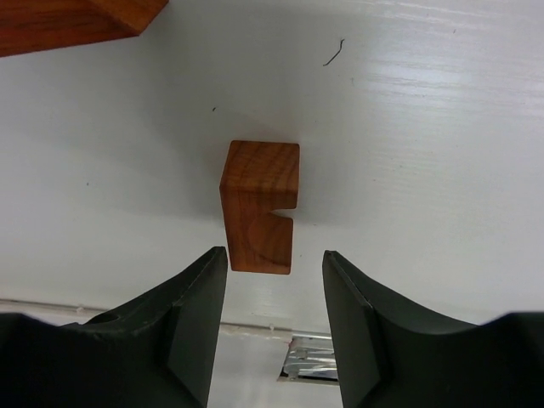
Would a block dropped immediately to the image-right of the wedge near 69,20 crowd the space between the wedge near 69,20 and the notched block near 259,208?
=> Yes
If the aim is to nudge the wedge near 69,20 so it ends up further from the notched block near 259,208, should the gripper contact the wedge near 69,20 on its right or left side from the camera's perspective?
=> Right
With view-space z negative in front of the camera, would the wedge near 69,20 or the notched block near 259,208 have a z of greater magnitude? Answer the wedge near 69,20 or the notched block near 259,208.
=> The notched block
